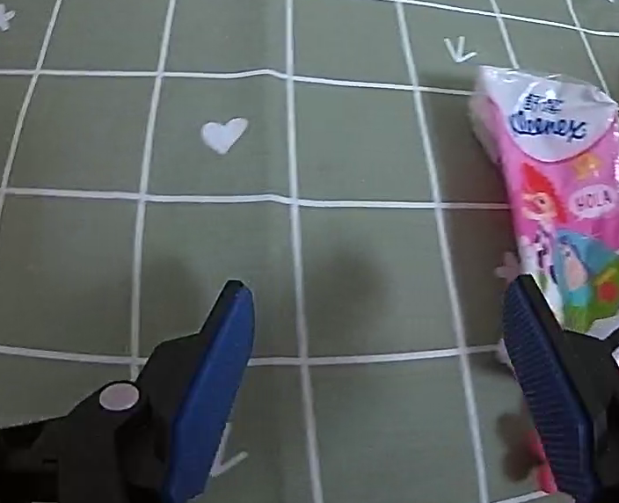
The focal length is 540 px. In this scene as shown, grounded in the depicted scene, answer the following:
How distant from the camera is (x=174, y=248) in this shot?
16.0 cm

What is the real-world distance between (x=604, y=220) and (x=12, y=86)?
0.217m

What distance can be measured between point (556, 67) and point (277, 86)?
12.6 cm

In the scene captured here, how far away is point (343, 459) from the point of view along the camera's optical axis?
0.475ft

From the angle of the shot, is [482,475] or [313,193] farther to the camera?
[313,193]

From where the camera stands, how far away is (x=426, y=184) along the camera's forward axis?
180mm

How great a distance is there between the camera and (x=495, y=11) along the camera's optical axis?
21.8 centimetres

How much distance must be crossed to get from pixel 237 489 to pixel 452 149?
134mm

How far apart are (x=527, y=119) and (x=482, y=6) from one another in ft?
0.269

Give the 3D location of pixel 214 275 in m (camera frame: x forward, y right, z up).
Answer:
(0.159, -0.028, -0.008)

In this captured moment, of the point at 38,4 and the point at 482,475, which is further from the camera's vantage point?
the point at 38,4

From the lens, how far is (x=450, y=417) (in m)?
0.153

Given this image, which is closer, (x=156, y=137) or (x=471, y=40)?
(x=156, y=137)

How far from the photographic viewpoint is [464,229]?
176mm

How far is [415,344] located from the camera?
6.30 inches

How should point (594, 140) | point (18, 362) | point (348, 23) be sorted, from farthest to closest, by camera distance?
point (348, 23), point (594, 140), point (18, 362)

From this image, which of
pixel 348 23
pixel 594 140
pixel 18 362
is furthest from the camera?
pixel 348 23

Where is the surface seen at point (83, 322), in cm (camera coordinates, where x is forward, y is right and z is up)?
(14.8, -6.6, -2.2)

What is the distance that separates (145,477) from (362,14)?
0.626ft

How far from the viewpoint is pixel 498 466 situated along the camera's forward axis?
14.8 cm

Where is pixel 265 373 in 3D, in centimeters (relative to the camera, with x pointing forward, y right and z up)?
(15.1, -1.3, -3.5)

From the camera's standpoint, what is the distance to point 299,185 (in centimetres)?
17.3

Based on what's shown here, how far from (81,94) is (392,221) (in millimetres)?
116
